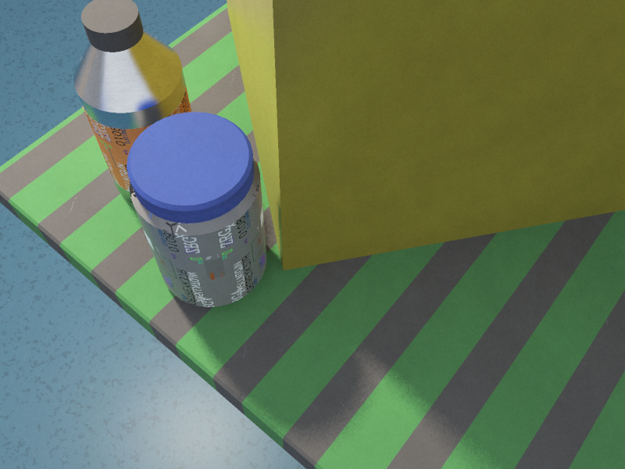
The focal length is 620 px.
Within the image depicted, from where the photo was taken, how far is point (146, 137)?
0.322 metres

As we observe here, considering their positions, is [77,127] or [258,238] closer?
[258,238]

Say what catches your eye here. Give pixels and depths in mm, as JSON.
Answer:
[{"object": "bottle", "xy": [125, 81], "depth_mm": 344}]

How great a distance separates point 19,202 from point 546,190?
355 mm

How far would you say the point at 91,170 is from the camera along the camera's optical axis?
0.449 m

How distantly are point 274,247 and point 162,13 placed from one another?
1405mm

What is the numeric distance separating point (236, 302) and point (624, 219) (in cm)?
27.7

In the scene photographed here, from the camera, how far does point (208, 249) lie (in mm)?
329

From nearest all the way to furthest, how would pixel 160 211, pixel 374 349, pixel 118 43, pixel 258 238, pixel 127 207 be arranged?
pixel 160 211
pixel 118 43
pixel 258 238
pixel 374 349
pixel 127 207

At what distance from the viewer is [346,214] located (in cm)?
36.7

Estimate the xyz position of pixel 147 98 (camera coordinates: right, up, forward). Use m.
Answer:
(-0.094, 0.077, 0.351)

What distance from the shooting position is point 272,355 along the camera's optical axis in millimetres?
380

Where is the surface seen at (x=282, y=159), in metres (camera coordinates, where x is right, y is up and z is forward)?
(-0.015, 0.038, 0.310)

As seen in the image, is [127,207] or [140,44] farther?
[127,207]

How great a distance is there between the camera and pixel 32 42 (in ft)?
5.155

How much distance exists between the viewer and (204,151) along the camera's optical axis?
318 mm

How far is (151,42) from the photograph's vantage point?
1.154 ft

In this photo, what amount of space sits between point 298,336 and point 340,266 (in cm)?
5.6
